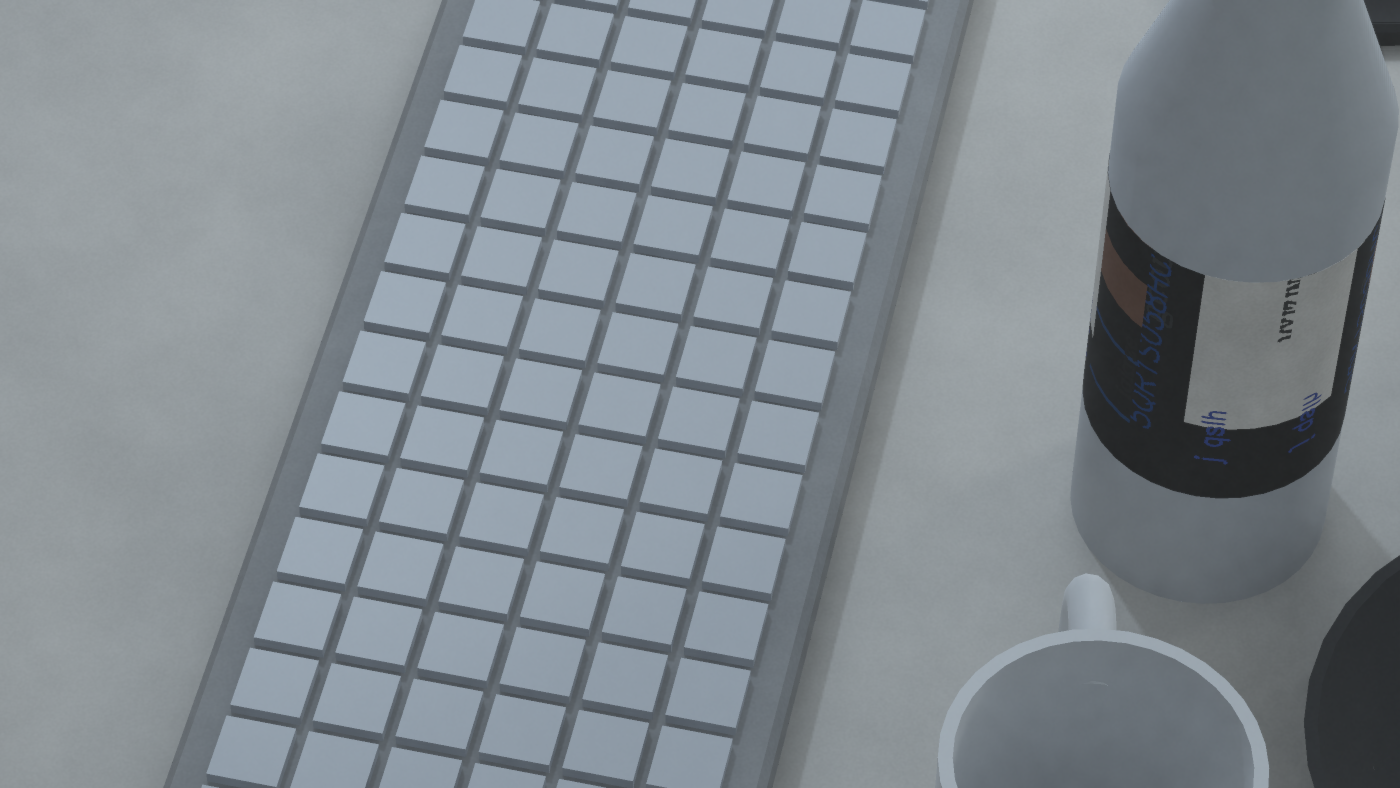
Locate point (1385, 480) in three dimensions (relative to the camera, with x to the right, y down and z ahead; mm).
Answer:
(162, 20, 1116)

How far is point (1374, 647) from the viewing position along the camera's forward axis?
3.474 ft

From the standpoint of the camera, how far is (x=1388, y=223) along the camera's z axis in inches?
45.91

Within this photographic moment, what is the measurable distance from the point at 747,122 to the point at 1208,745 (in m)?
0.254

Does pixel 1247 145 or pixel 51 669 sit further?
pixel 51 669

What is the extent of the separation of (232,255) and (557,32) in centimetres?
10.0

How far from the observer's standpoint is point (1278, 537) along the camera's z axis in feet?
3.540

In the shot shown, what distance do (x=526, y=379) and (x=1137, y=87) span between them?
187mm

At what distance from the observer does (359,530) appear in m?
1.082

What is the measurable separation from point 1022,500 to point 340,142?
0.655ft

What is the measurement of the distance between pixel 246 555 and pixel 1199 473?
21.8 cm

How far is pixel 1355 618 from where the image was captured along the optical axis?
105.3cm

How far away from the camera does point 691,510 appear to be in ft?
3.564

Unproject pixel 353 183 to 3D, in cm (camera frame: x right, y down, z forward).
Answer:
(-8.6, -5.2, 117.1)

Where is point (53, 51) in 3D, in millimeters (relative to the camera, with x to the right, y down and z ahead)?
(-164, -87, 1198)

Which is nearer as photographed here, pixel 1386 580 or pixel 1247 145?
pixel 1247 145

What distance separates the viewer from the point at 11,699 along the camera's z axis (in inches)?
42.20

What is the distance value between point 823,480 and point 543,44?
151 mm

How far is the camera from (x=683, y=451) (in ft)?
3.612

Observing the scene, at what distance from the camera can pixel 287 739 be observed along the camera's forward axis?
104.5cm

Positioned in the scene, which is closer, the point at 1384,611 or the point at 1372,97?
the point at 1372,97
